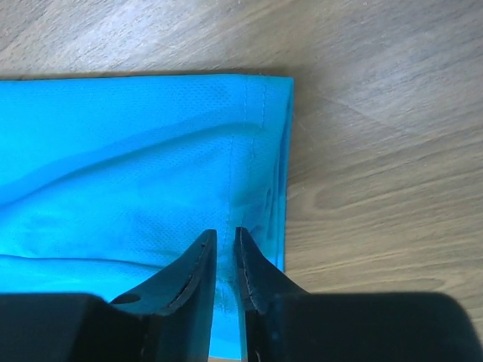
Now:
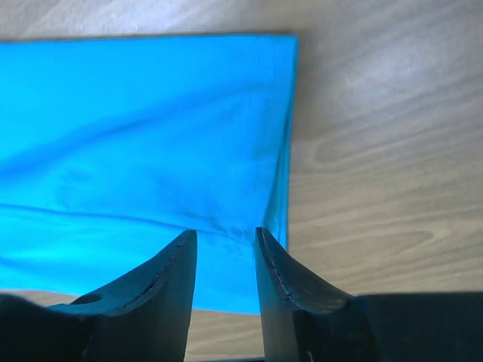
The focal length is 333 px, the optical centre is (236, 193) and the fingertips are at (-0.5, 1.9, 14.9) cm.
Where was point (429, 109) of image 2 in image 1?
[443, 155]
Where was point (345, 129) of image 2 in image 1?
[348, 175]
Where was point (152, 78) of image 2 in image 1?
[128, 119]
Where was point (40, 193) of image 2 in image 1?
[5, 239]
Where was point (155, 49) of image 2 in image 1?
[130, 89]
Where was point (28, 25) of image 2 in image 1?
out of view
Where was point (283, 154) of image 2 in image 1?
[279, 200]
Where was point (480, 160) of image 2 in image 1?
out of view
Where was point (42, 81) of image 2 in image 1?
[5, 123]
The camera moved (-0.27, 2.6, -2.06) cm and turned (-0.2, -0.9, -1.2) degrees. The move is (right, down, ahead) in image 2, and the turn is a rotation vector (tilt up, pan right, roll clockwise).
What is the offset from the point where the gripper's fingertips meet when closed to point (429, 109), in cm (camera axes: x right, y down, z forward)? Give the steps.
Match in image 1: (443, 155)
Lens distortion: small
Without the rotation = (443, 155) rotated by (0.2, 0.9, 1.2) degrees = (451, 158)
Disparity in y = 158 - 109 = 49 px
Pixels from centre = 158 - 193 = -35 px
Depth = (focal length * move down - pixels from centre * move ahead) / disparity = (333 * 2.6 - (-35) * (-2.06)) / 49 = (865.8 - 72.1) / 49 = 793.7 / 49 = 16.2 cm
Right of the camera = (x - centre x) * depth / focal length = (429 - 236) * 16.2 / 333 = 9.4 cm
Down from the camera = (y - centre y) * depth / focal length = (109 - 193) * 16.2 / 333 = -4.1 cm
From the fingertips = (right, down, depth) - fingertips = (9.4, -4.1, 16.2) - (-0.5, 1.9, 14.9) = (9.9, -6.0, 1.3) cm
Between the fingers? no
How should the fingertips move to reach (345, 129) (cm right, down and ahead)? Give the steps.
Match in image 1: (348, 175)
Lens distortion: small
Without the rotation = (348, 175) rotated by (0.2, 0.9, 1.2) degrees = (354, 176)
Disparity in y = 176 - 129 = 47 px
Pixels from centre = 176 - 193 = -17 px
Depth = (focal length * move down - pixels from centre * move ahead) / disparity = (333 * 2.6 - (-17) * (-2.06)) / 47 = (865.8 - 35.02) / 47 = 830.78 / 47 = 17.7 cm
Right of the camera = (x - centre x) * depth / focal length = (345 - 236) * 17.7 / 333 = 5.8 cm
Down from the camera = (y - centre y) * depth / focal length = (129 - 193) * 17.7 / 333 = -3.4 cm
From the fingertips = (right, down, depth) - fingertips = (5.8, -3.4, 17.7) - (-0.5, 1.9, 14.9) = (6.3, -5.3, 2.8) cm
Between the fingers? no
